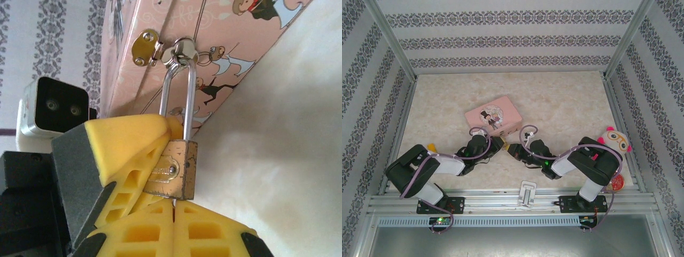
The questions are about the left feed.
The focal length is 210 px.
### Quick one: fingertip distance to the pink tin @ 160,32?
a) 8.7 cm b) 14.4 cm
a

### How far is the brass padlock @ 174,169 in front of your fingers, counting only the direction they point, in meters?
0.008 m

